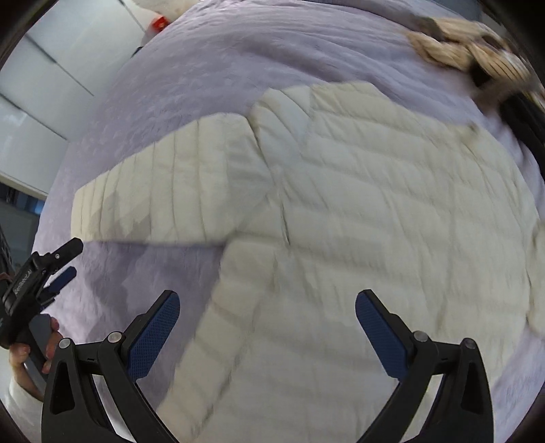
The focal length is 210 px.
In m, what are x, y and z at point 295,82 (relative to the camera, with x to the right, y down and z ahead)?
(0.044, -0.227, 0.257)

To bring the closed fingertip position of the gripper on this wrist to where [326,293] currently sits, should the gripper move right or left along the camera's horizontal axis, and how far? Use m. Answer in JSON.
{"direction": "right", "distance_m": 0.048}

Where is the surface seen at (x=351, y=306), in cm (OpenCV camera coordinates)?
(7.1, 6.2, 15.7)

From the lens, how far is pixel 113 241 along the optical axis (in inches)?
10.26

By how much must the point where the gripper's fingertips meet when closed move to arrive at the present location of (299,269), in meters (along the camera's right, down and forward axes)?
(0.027, -0.005, 0.047)

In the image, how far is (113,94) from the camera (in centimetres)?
40.9

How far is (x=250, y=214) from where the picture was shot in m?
0.201

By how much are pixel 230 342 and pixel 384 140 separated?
0.844 ft

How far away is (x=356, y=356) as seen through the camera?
5.67 inches

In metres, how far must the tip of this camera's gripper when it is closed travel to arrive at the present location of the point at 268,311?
0.052

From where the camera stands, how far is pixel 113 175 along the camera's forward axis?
292 millimetres

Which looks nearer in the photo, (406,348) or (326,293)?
(406,348)

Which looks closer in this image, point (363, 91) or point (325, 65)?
point (363, 91)

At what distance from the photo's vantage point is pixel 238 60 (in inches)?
12.07

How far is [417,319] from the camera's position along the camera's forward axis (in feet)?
0.458

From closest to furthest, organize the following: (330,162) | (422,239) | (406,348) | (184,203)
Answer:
(406,348) → (422,239) → (330,162) → (184,203)

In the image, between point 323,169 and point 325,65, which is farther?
point 325,65

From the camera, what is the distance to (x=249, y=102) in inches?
10.32

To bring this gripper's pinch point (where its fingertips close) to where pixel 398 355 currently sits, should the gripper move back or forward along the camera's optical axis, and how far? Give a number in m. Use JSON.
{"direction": "back", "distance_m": 0.069}

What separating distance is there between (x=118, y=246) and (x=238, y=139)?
230mm

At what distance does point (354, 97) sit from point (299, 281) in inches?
8.81

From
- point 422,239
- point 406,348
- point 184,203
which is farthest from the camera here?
point 184,203

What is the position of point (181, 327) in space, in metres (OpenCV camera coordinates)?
(-0.095, 0.106, 0.202)

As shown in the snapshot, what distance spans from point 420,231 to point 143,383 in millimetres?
373

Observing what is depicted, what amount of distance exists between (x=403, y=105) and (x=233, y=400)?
1.347 feet

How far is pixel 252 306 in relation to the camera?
0.574 ft

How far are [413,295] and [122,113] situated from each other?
622mm
